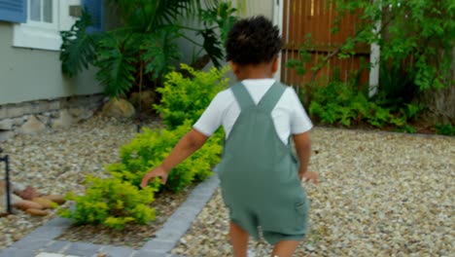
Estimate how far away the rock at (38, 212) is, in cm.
311.3
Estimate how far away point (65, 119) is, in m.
6.332
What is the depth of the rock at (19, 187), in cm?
360.4
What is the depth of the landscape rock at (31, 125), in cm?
569.5
